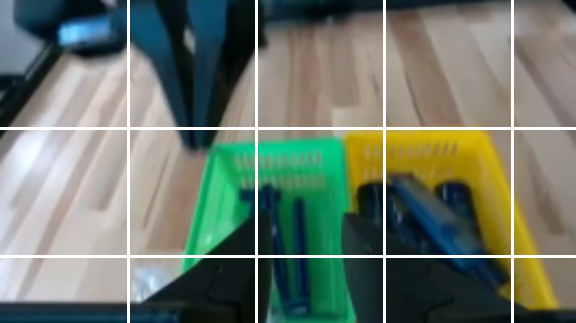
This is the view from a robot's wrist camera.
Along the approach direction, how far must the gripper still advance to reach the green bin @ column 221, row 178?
approx. 8.1 inches
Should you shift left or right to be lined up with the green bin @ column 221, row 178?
left
